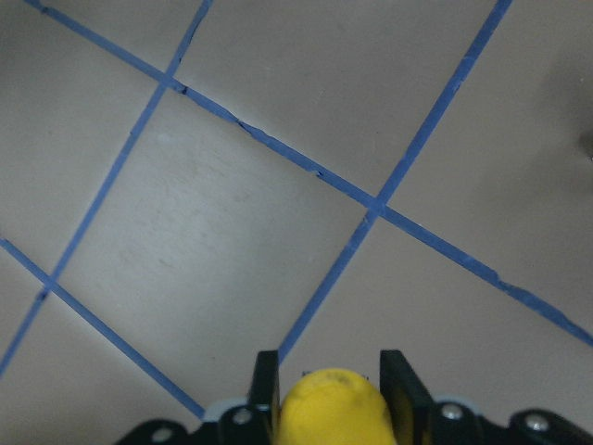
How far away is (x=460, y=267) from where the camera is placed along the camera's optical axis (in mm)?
336

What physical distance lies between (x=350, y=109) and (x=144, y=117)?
206 mm

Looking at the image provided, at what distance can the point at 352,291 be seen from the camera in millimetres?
359

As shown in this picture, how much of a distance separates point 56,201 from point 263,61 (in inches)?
10.28

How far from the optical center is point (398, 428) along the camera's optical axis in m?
0.14

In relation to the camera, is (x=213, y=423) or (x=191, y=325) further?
(x=191, y=325)

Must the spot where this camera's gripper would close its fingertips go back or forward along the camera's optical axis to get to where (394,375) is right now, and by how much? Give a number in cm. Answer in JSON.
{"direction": "back", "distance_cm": 2.0}

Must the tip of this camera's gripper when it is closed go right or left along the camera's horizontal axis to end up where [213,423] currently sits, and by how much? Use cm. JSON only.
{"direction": "left", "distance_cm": 3.4}

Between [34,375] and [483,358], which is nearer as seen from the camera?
[483,358]

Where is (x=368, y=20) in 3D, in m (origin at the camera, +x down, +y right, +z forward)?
(-0.169, 0.056, 0.364)

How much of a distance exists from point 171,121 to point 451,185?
0.26 meters

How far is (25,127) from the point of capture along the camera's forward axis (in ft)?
1.52

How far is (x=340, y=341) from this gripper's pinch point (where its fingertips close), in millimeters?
206

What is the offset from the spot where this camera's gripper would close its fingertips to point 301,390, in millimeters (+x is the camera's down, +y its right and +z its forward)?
(0, -11, -10)

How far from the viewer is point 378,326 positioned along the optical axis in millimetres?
352

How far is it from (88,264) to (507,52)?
1.402ft

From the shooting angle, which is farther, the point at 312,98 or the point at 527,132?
the point at 312,98

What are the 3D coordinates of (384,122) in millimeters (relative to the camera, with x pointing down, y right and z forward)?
(-81, 68, 357)

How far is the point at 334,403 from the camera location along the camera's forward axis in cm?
14.1

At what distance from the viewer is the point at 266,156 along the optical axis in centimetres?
38.5

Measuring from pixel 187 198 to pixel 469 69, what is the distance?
269 mm

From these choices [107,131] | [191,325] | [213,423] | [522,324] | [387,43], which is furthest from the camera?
[107,131]

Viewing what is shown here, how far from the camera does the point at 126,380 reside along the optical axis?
416 millimetres

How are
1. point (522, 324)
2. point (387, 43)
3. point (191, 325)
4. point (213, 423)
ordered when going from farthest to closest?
point (191, 325)
point (387, 43)
point (522, 324)
point (213, 423)

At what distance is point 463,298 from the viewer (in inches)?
13.18

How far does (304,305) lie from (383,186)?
0.12 meters

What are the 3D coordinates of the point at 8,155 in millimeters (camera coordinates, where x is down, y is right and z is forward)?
(-71, -322, 468)
